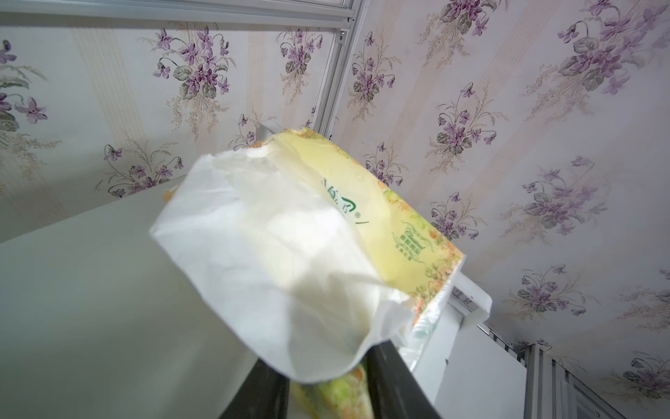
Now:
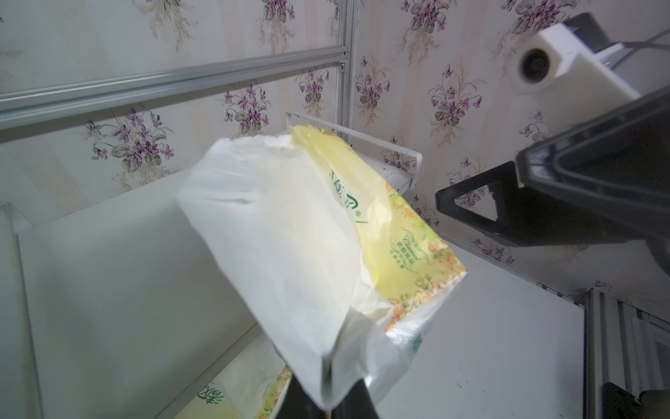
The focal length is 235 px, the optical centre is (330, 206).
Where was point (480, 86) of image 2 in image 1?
[499, 121]
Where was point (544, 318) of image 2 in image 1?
[494, 378]
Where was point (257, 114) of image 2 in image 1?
[212, 75]
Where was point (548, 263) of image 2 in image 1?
[503, 313]
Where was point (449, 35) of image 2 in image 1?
[484, 45]
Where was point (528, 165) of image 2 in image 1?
moved
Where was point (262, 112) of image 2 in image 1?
[220, 73]
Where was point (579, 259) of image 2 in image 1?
[532, 318]
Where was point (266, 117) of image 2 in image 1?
[226, 81]
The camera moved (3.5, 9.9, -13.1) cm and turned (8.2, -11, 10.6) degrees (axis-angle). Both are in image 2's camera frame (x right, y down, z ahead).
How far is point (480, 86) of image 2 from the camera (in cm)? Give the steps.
In image 1: (499, 121)
Lens distortion: small, but non-square pixels can throw off triangulation
Depth: about 53.0 cm
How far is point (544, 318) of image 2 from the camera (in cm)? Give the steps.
In image 1: (494, 378)
Lens distortion: small, but non-square pixels can throw off triangulation
Depth: about 49.2 cm
